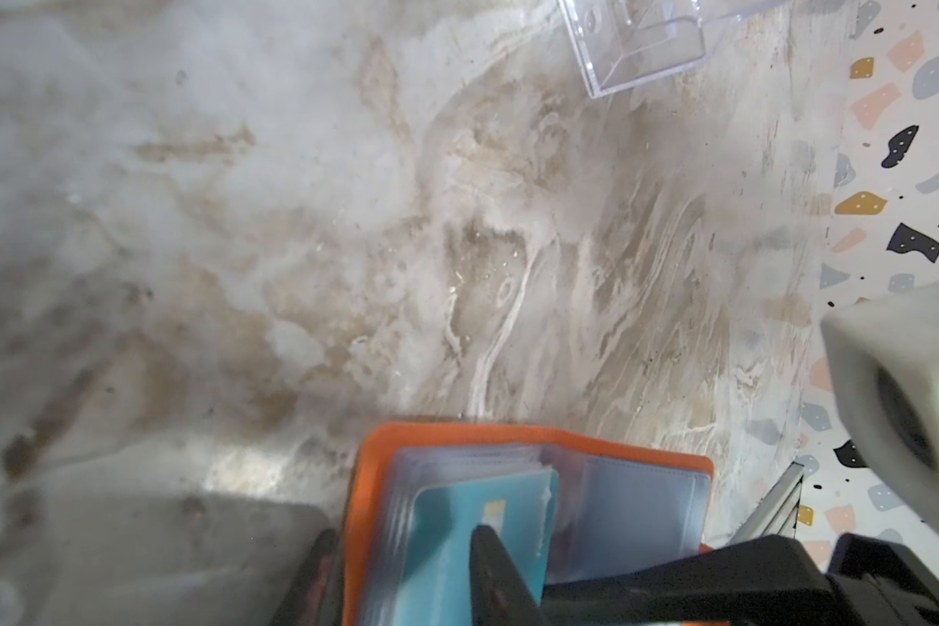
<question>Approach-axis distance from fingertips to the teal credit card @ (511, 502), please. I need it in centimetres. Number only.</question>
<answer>2.0</answer>
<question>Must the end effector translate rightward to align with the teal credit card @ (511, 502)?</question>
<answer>Yes</answer>
